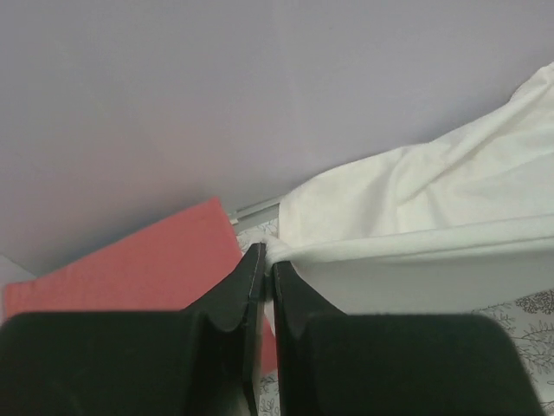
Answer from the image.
how far is point (150, 95) from point (438, 69) in real life
31.3 cm.
how far is point (486, 63) from point (240, 116) in real life
29.5 cm.
how far is point (440, 45) from point (177, 150) in real life
30.2 cm.
How far does the camera sit from point (533, 174)?
37.6 cm.
Next: point (486, 63) or point (150, 95), which is closer to the camera?
Point (150, 95).
depth of point (177, 150)
36.3 cm.
60 cm: is point (440, 45) farther than that from the camera? Reply YES or NO.
NO.
What's the camera's distance to point (438, 69)?
37.9 cm.
